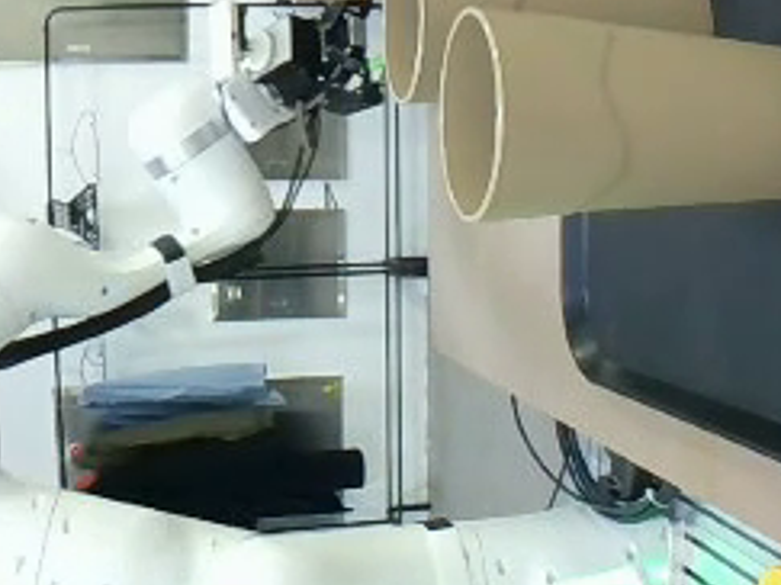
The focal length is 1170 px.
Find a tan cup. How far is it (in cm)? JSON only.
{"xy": [570, 114], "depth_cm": 42.4}
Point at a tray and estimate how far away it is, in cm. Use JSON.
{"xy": [740, 339], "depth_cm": 55.9}
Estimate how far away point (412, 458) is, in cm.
435.5
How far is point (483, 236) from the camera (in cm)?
97.8
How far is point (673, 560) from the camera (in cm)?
95.5
